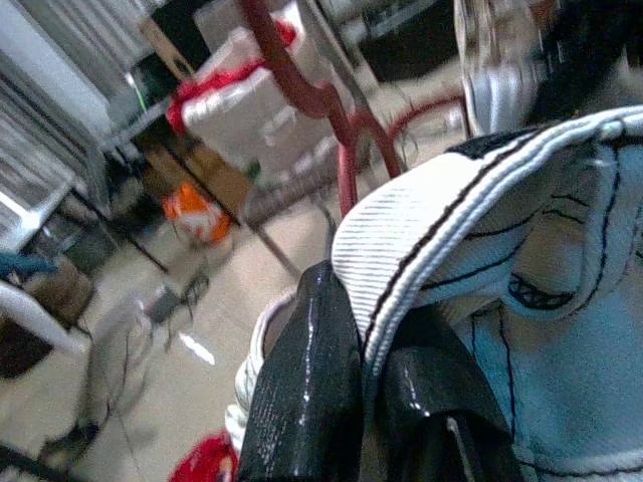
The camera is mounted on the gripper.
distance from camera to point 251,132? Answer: 98.8 centimeters
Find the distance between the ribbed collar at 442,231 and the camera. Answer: 6.1 centimeters
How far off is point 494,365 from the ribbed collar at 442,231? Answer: 6.4 centimeters
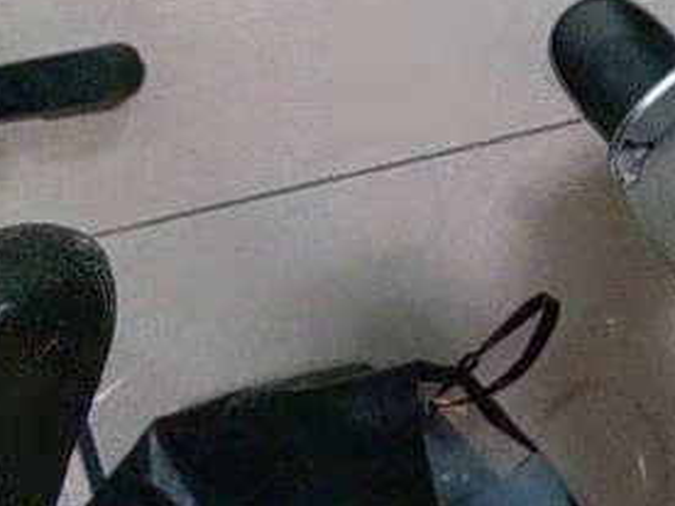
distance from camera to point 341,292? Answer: 70.4 centimeters
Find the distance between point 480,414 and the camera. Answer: 67.7 centimeters
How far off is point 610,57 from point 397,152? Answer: 15.3 centimeters
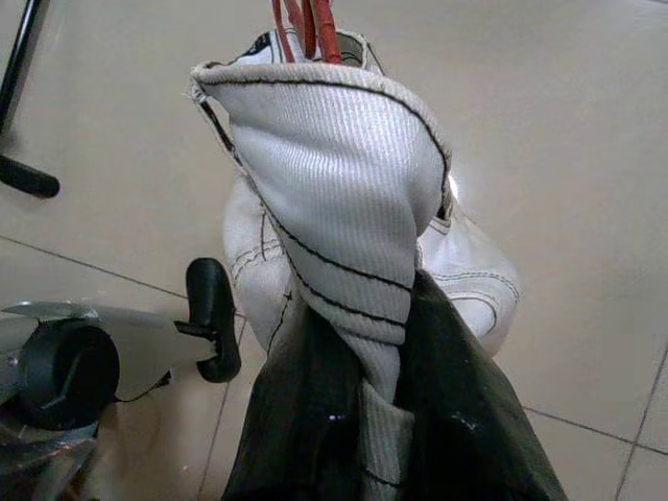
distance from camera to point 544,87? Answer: 58.7 centimeters
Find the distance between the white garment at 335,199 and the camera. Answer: 5.9 centimeters
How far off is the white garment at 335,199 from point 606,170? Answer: 65.3 centimeters
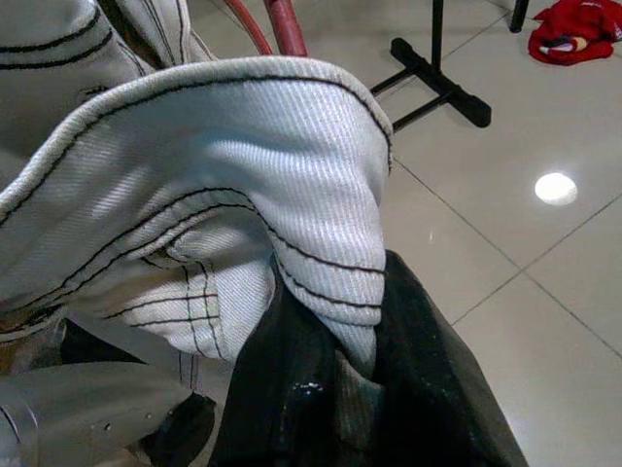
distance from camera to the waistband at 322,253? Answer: 6.0 centimeters
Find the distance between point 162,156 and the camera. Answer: 7.0 centimeters
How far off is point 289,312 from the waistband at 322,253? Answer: 1.2 centimeters
